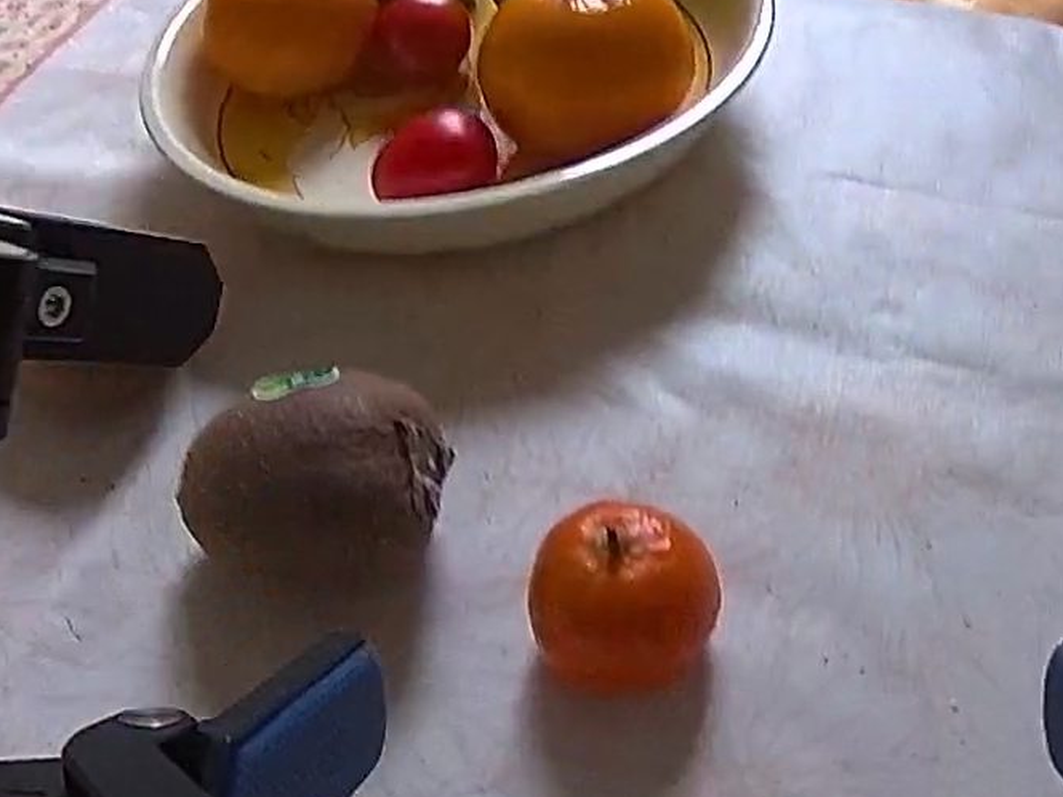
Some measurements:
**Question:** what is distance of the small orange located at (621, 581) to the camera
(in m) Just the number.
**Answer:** 0.227

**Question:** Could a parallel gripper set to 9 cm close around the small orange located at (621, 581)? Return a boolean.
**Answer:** true

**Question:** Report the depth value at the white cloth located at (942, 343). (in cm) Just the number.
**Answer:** 30.8

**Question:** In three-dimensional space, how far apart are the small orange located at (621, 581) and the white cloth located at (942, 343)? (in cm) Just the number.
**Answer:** 12.2

